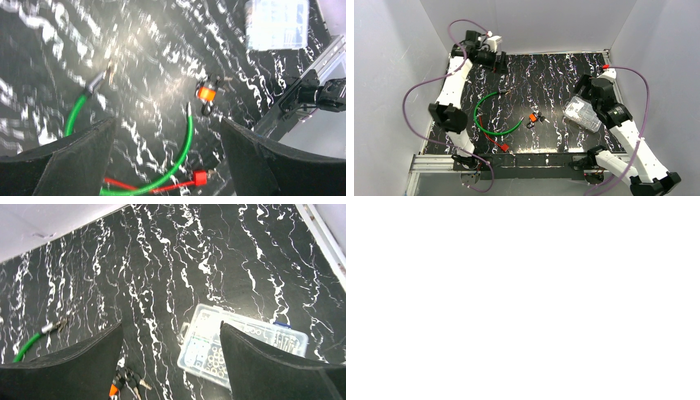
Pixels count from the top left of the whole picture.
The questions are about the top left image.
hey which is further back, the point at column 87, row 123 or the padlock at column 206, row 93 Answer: The padlock at column 206, row 93.
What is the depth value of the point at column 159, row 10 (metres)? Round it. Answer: 0.39 m.
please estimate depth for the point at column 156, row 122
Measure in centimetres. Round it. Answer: 42 cm.
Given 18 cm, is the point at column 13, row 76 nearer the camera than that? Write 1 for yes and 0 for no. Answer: 0
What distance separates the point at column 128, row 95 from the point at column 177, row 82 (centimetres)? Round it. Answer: 12 cm.
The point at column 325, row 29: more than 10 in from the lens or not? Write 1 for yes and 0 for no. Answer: 1
